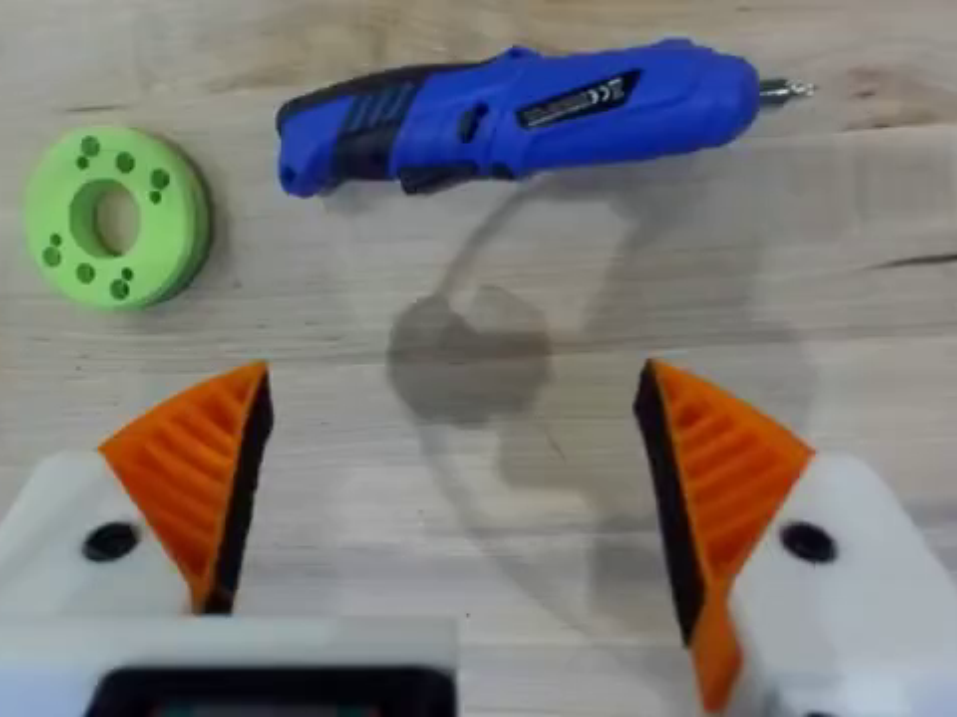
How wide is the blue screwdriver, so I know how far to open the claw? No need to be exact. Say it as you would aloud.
Fifty millimetres.
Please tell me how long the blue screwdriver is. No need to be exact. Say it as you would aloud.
One hundred ninety-five millimetres.
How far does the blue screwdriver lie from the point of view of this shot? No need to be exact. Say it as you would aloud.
Two hundred ninety-one millimetres.
